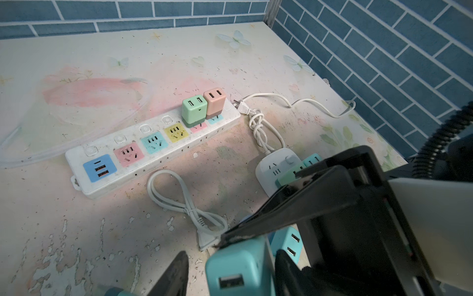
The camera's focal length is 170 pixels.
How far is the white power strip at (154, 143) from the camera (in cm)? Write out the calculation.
True size ≈ 8.1 cm
Edges: (145, 120), (162, 164)
Size in pixels = √((162 − 145)² + (164 − 120)²) = 47 px
Depth = focal length × true size ÷ size in pixels = 170 × 8.1 ÷ 47 = 29.3 cm
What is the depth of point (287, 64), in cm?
58.1
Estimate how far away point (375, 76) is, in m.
0.532
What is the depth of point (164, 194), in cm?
28.0
